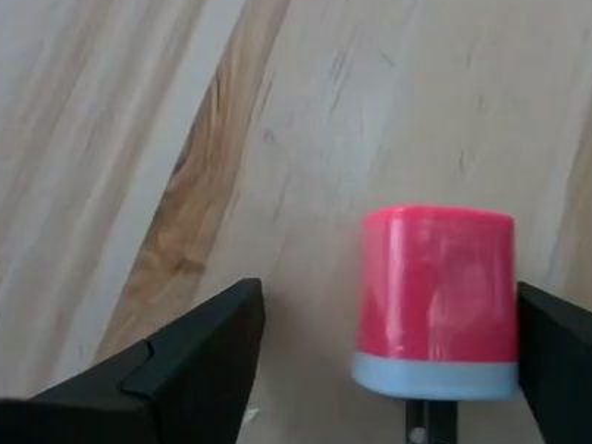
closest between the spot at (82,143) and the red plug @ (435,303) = The red plug @ (435,303)
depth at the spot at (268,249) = 11 centimetres
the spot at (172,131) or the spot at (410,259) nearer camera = The spot at (410,259)
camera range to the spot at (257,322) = 10 centimetres
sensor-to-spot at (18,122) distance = 11 centimetres
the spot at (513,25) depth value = 12 centimetres
